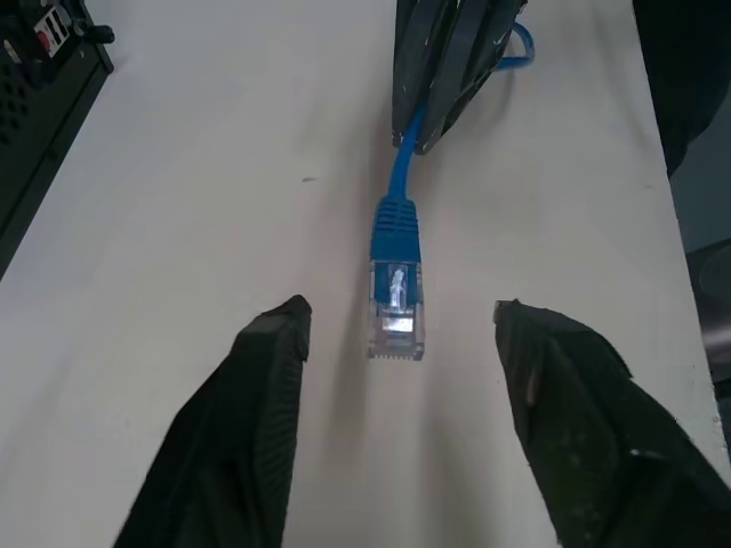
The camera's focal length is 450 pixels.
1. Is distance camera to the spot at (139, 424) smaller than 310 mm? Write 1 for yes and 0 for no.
1
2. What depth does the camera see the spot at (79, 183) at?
about 220 mm
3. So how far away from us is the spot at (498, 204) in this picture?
about 202 mm
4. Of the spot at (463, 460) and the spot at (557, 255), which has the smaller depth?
the spot at (463, 460)
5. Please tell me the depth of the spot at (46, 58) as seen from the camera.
about 217 mm
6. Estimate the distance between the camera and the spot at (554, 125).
about 233 mm
